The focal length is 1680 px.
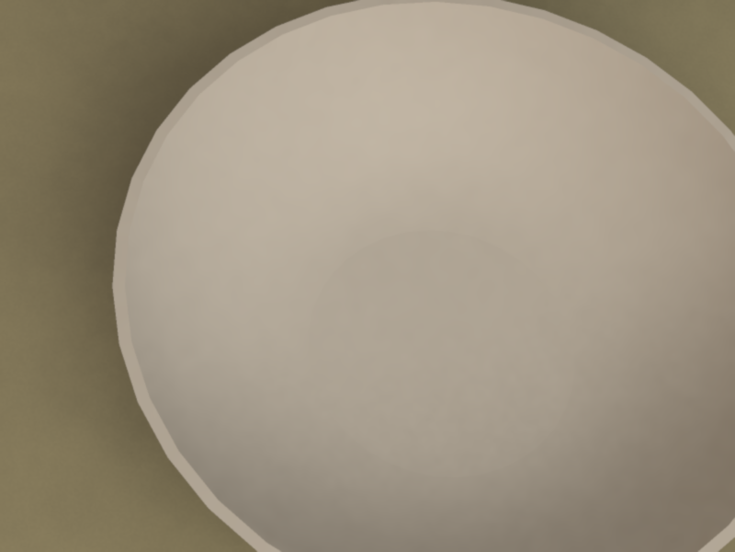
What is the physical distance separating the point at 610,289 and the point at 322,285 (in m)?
0.08

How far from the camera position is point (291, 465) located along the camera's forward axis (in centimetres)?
43.0

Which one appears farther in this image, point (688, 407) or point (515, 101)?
point (515, 101)

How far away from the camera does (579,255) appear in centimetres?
47.5

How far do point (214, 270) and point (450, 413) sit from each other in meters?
0.07

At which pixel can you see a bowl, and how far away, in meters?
[439,288], 0.466 meters

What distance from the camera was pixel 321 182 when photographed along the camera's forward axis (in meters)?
0.47

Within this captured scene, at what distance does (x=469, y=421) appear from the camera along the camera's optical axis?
0.45 meters

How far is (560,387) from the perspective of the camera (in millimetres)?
457

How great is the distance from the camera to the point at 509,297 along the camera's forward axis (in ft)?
1.53

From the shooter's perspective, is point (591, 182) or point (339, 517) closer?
point (339, 517)

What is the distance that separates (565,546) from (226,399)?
0.308 feet

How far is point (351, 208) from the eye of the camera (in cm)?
47.3

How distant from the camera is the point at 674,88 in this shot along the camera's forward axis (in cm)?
45.9

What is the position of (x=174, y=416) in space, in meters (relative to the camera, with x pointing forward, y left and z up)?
(0.406, 0.047, -0.034)

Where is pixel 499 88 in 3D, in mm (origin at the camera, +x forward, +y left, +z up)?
(475, -37, 53)

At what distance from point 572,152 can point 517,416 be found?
0.08 metres
